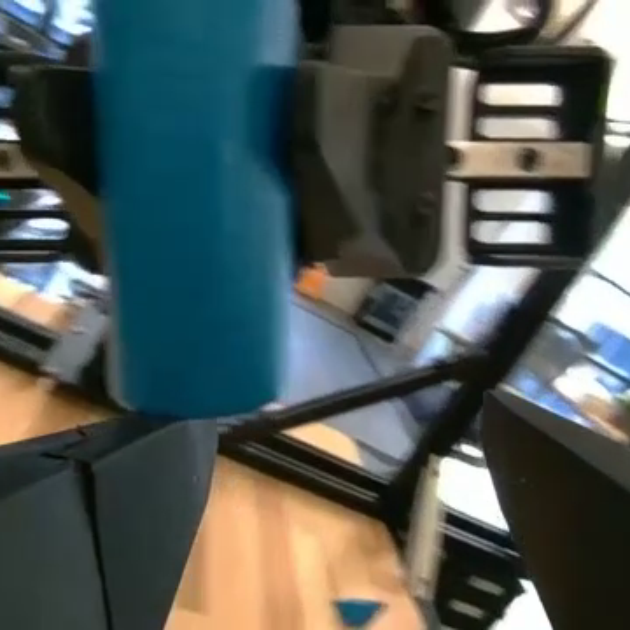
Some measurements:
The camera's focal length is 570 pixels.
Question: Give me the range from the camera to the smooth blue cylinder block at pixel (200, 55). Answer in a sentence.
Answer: As far as I can tell, the smooth blue cylinder block is 7.3 centimetres from the camera.

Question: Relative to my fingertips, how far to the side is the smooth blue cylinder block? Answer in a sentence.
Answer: The off-center distance of the smooth blue cylinder block from the gripper centerline is 2.2 centimetres to the left.

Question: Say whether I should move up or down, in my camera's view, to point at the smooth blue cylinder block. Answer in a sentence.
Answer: In the wrist camera frame, the gripper points at the smooth blue cylinder block by going up.

